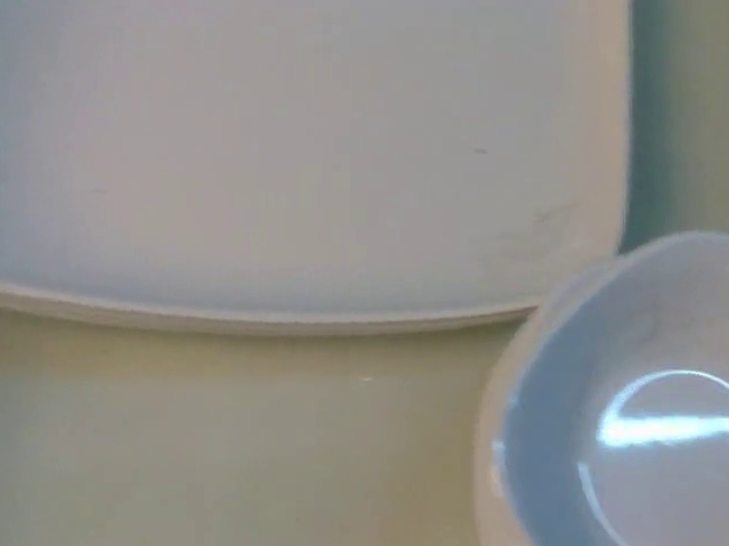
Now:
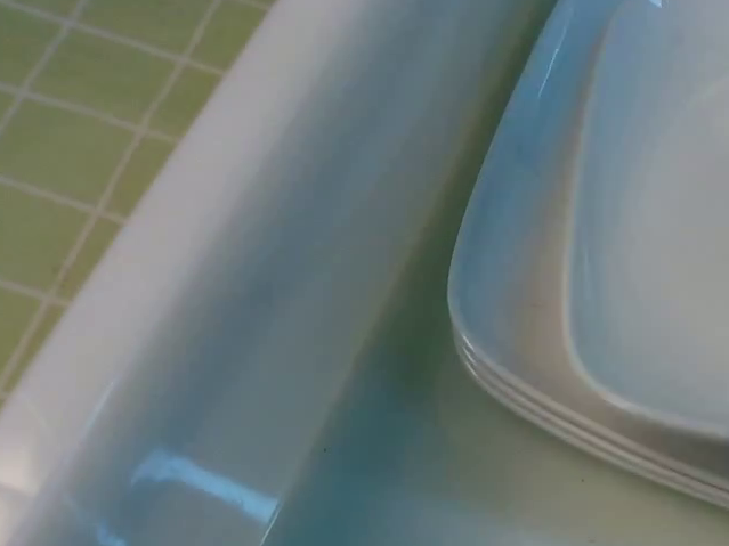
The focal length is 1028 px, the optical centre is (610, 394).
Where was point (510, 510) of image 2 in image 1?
[18, 417]
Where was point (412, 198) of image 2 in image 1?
out of view
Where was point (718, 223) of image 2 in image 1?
[172, 6]
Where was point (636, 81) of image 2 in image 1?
out of view
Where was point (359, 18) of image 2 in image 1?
out of view
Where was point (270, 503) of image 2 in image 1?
out of view
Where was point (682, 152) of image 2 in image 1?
out of view
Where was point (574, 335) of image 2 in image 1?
[18, 191]
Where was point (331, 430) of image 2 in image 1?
out of view
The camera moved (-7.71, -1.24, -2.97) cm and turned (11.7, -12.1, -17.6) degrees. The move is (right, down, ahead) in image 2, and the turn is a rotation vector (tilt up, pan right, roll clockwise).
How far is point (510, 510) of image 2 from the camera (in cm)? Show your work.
Same point in image 1: (18, 417)
Lens distortion: small
Without the rotation = (18, 417) rotated by (-11.7, 12.1, 17.6) degrees = (261, 480)
Shift in x = 261 - 510 = -249 px
Pixels from centre = 261 - 610 = -349 px
Depth = (focal length · move right - pixels from centre · move ahead) / shift = (1028 · (-7.71) - (-349) · (-2.97)) / (-249) = (-7925.88 - 1036.53) / (-249) = -8962.41 / (-249) = 36.0 cm
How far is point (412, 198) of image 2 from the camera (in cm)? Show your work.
Same point in image 1: out of view, so can't triangulate
Estimated depth ≈ 37.8 cm
